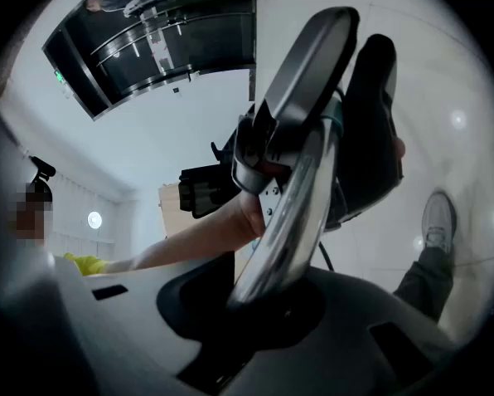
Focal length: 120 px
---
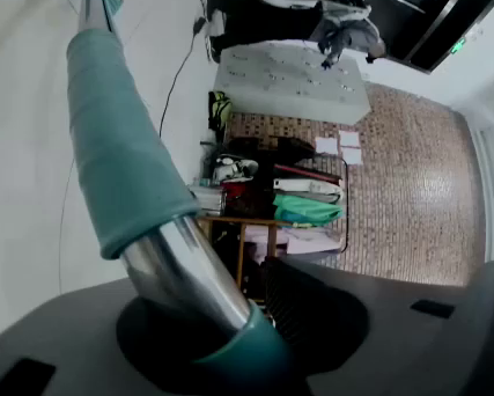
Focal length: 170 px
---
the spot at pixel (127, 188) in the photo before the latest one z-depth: 9.8ft
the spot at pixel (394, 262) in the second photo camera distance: 6.6ft
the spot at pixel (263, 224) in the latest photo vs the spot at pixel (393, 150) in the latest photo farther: the spot at pixel (393, 150) in the latest photo
